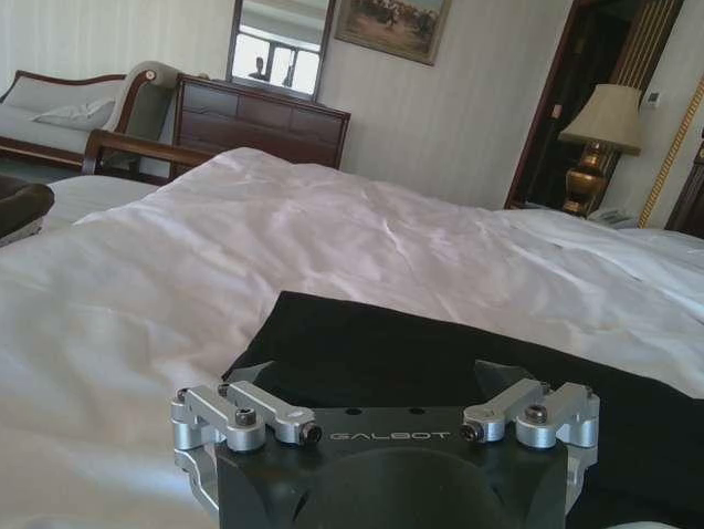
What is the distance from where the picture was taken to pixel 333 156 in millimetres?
3069

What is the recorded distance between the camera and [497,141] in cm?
364.4

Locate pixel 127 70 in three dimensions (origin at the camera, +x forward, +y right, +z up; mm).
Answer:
(3172, -1630, 1411)

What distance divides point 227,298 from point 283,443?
321 millimetres

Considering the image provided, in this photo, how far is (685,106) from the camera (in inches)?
86.07

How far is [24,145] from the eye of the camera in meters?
2.567

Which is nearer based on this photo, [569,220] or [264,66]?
[569,220]

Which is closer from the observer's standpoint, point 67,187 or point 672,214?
point 67,187

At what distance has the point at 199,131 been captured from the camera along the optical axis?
9.580 feet

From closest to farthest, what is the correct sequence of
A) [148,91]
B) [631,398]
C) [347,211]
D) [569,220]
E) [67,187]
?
[631,398], [347,211], [67,187], [569,220], [148,91]

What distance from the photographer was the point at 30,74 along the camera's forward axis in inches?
120.11

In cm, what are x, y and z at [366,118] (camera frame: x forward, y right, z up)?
(347.9, 11.6, 115.5)

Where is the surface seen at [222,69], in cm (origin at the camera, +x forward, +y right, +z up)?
(323.1, -95.4, 144.3)

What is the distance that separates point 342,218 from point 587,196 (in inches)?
85.04

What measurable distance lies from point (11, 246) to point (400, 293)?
15.46 inches

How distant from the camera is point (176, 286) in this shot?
41.0cm

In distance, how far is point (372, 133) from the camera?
138.67 inches

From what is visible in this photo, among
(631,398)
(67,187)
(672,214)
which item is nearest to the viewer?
(631,398)

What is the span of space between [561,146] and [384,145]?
143.4 cm

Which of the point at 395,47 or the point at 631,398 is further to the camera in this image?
the point at 395,47

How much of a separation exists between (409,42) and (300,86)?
90.0cm

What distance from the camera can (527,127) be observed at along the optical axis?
3.633 m

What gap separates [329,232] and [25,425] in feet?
1.843
